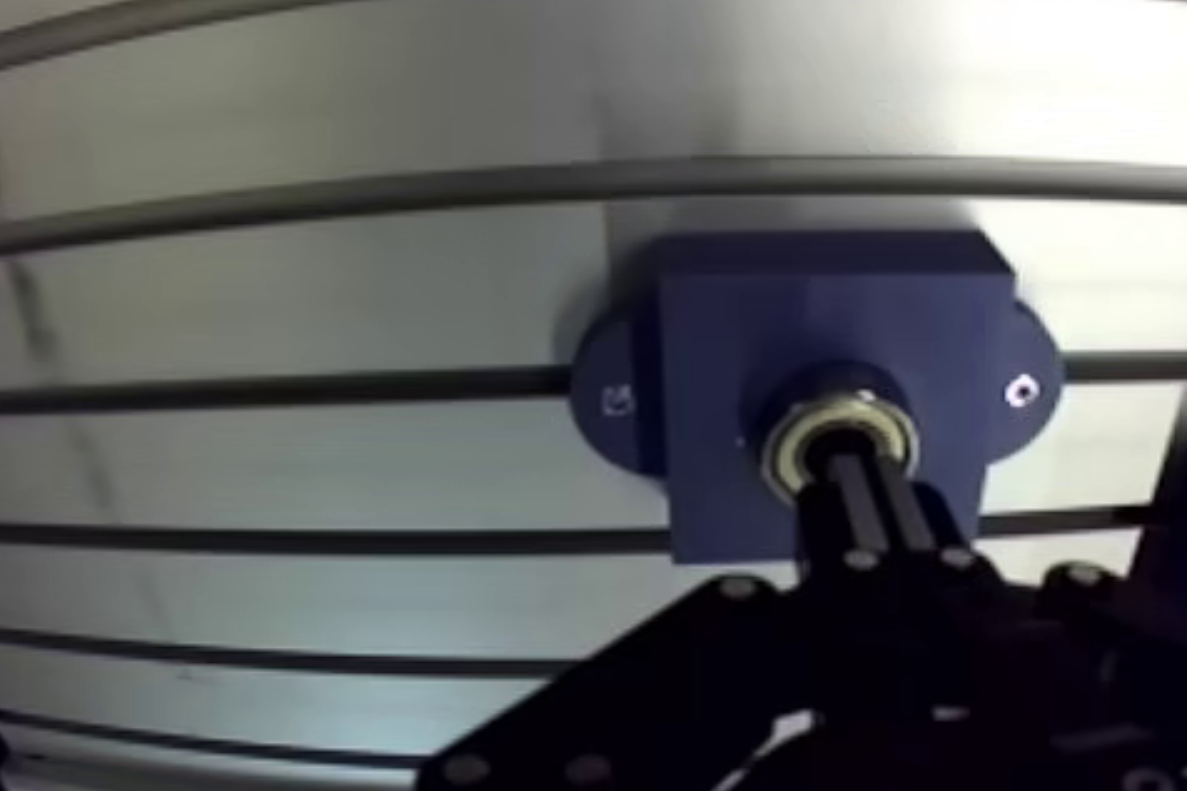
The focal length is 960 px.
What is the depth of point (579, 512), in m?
0.251
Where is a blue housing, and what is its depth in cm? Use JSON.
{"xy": [741, 333], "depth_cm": 19.8}
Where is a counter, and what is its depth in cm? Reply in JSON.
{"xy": [270, 298], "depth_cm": 21.7}
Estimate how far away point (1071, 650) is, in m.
0.106
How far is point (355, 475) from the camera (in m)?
0.244
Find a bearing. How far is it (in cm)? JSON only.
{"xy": [791, 452], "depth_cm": 20.0}
